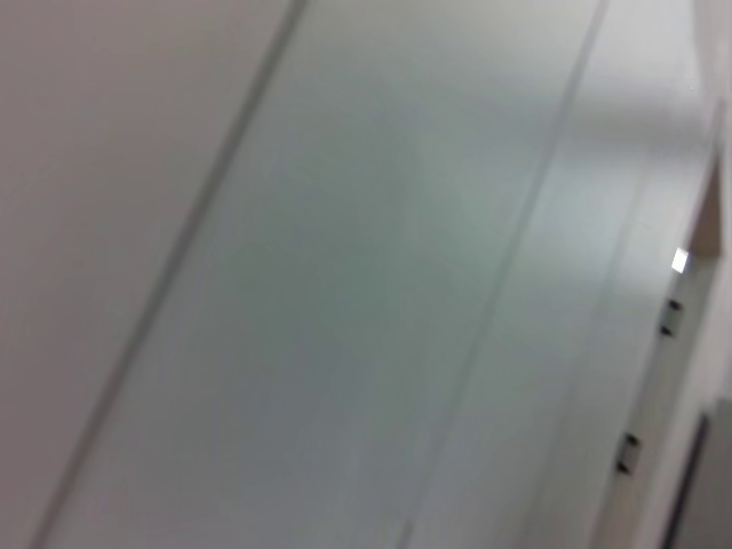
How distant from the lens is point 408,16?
352mm
